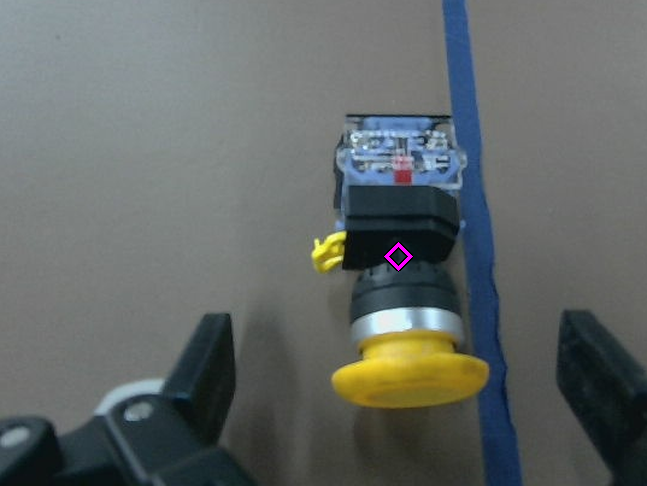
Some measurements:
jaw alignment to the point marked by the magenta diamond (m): right: 0.000 / up: 0.025
